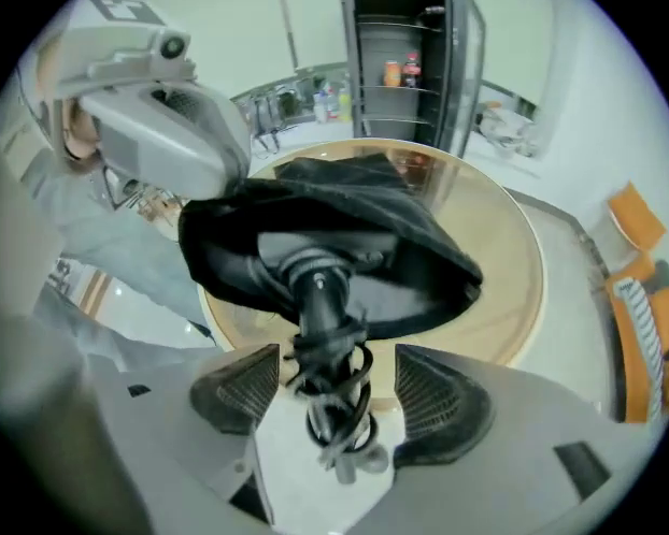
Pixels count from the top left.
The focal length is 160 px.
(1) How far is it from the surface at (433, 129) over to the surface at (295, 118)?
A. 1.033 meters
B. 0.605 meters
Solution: A. 1.033 meters
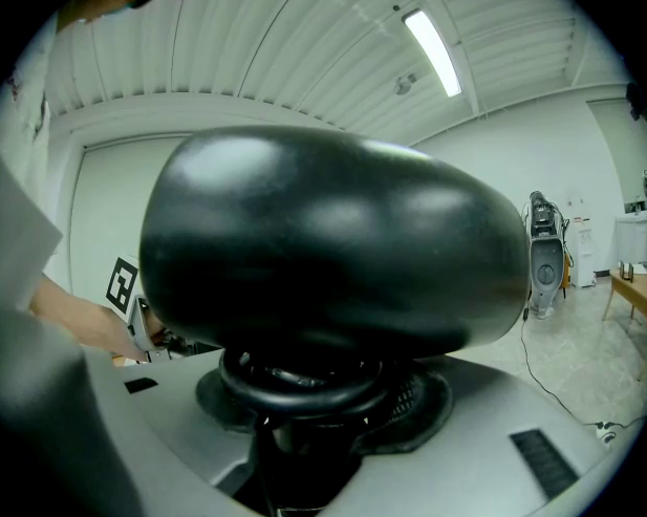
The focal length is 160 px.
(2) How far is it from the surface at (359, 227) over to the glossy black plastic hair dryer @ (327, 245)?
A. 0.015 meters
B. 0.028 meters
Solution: A. 0.015 meters
